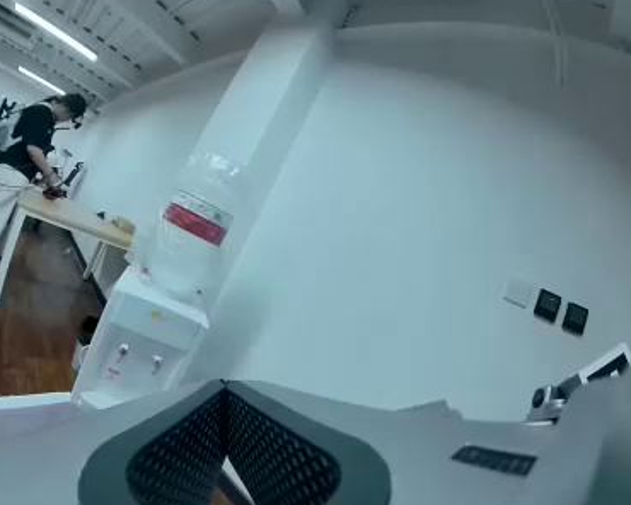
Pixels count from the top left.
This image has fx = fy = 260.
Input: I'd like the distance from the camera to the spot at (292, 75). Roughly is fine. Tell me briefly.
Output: About 1244 mm.
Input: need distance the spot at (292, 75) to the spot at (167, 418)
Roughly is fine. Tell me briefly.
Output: Around 1551 mm.
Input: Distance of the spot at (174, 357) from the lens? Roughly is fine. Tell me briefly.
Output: Somewhere near 650 mm.
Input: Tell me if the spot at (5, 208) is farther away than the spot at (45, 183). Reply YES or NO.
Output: NO
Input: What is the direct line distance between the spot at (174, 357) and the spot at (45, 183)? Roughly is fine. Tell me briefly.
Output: ~1677 mm
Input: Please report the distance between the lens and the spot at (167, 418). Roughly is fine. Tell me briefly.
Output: I'd say 64 mm.
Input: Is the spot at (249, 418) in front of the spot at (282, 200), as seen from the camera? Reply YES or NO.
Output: YES
